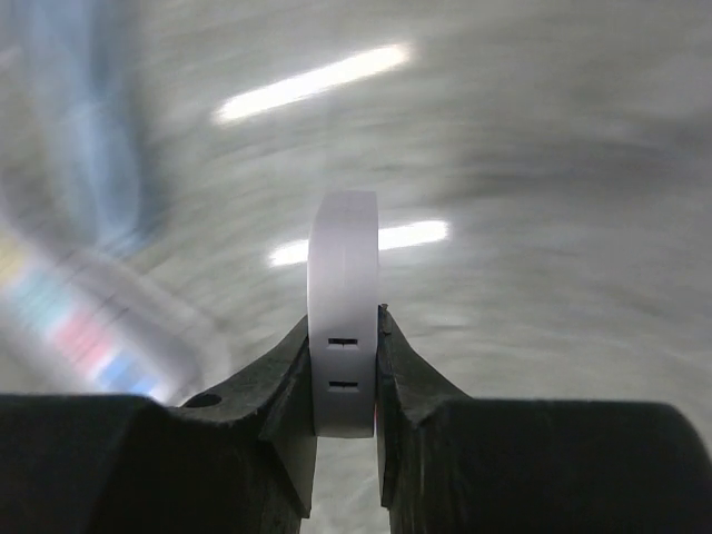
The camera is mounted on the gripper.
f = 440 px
checking depth order, the spot at pixel x=229, y=286 or the spot at pixel x=217, y=90 nearer the camera?
Options: the spot at pixel x=229, y=286 | the spot at pixel x=217, y=90
the spot at pixel x=217, y=90
In this picture, how far from the camera is the spot at pixel x=320, y=47?
Options: 202 millimeters | 343 millimeters
202 millimeters
Out of the spot at pixel x=303, y=249 and the spot at pixel x=683, y=228, which one is the farther away?
Options: the spot at pixel x=683, y=228 | the spot at pixel x=303, y=249
the spot at pixel x=303, y=249
I want to know how far the spot at pixel x=562, y=170 is from the camera.
Options: 341 millimeters | 190 millimeters
190 millimeters
how far between the spot at pixel x=229, y=286 and the spot at pixel x=320, y=47
Options: 43 millimeters | 66 millimeters | 157 millimeters | 102 millimeters
157 millimeters
Could you work out the distance between the spot at pixel x=303, y=249 and the spot at pixel x=217, y=90?
Options: 227 millimeters | 63 millimeters | 148 millimeters | 96 millimeters
96 millimeters
Tell me the distance from the viewpoint to the spot at pixel x=513, y=213.
Options: 742 millimeters | 204 millimeters | 389 millimeters
204 millimeters
